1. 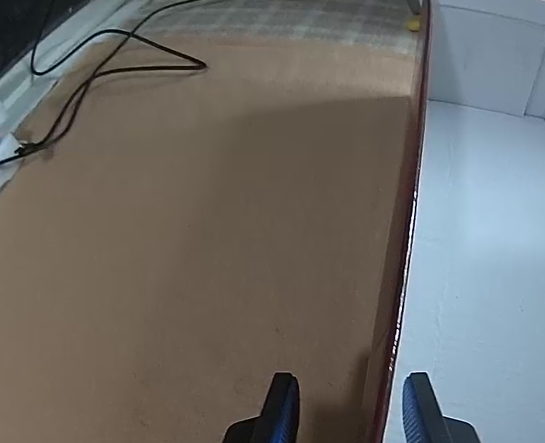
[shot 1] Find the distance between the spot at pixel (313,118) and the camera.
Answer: roughly 0.303m
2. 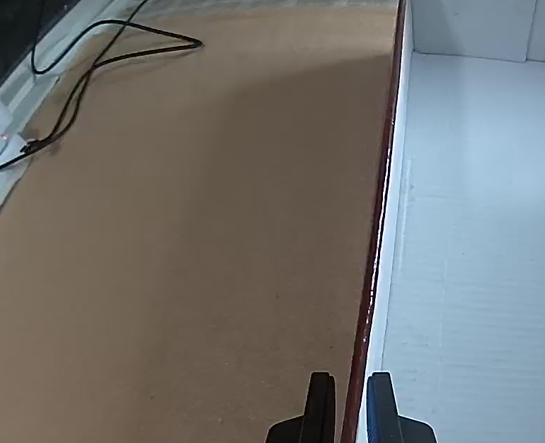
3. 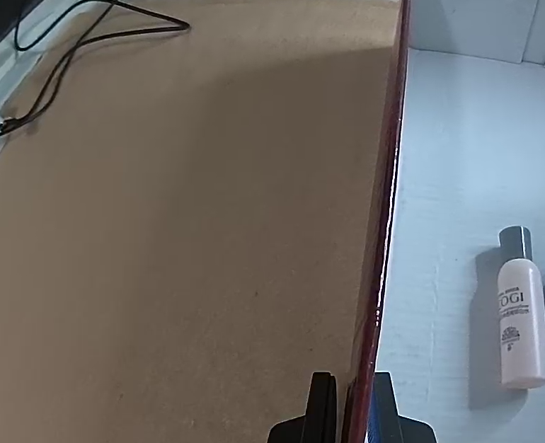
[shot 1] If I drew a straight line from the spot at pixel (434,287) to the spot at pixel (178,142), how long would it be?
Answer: roughly 0.204m
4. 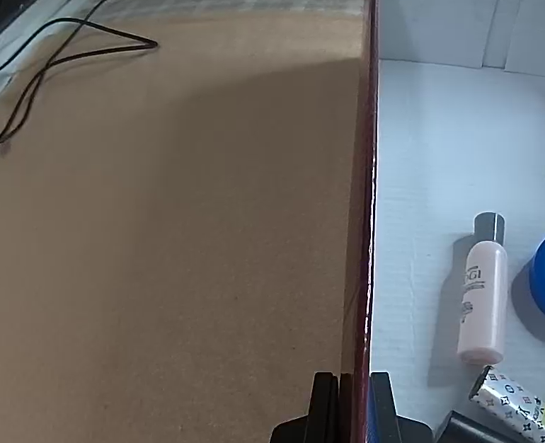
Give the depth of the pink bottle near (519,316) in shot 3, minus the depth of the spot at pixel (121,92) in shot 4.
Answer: -0.166m
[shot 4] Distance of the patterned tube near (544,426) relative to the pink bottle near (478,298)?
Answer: roughly 0.062m
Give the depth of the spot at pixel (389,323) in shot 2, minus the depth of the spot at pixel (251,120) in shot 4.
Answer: -0.083m
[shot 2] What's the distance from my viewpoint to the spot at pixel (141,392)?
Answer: roughly 0.204m
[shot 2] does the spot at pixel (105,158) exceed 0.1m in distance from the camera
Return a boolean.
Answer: true
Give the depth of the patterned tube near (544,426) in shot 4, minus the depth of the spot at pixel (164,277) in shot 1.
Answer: -0.111m
